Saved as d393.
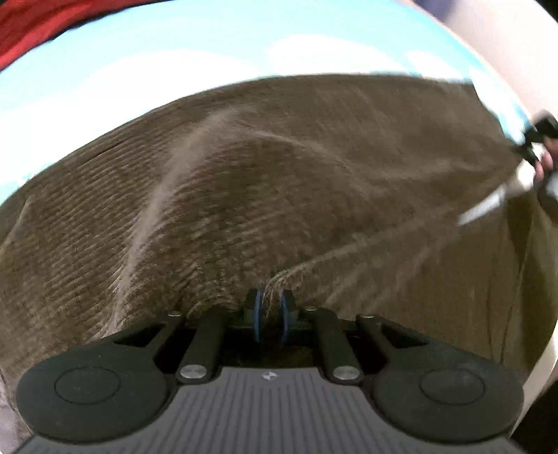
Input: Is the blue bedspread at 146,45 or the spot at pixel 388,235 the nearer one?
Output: the spot at pixel 388,235
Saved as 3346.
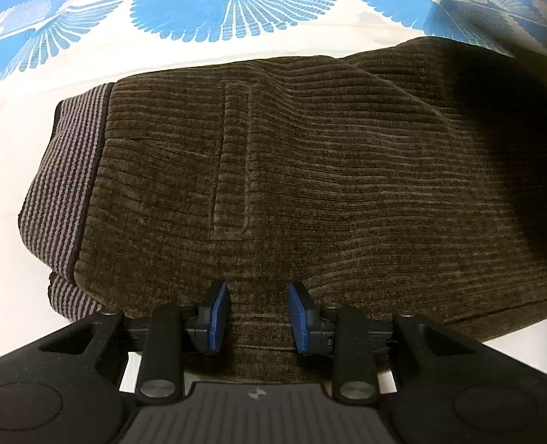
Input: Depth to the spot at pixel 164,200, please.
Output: 0.164 metres
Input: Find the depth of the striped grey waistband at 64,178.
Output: 0.149 metres
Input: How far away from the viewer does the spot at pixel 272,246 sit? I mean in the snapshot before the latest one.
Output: 0.156 metres
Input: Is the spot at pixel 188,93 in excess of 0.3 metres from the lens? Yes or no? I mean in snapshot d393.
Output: no
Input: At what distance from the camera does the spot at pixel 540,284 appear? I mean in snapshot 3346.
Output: 0.174 metres
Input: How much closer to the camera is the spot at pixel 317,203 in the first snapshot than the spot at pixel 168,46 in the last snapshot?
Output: 0.127 metres
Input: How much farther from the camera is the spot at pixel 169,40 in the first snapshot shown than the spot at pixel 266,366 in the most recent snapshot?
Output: 0.129 metres
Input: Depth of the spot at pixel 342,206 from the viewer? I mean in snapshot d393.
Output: 0.183 metres
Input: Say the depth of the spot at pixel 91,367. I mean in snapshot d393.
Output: 0.052 metres
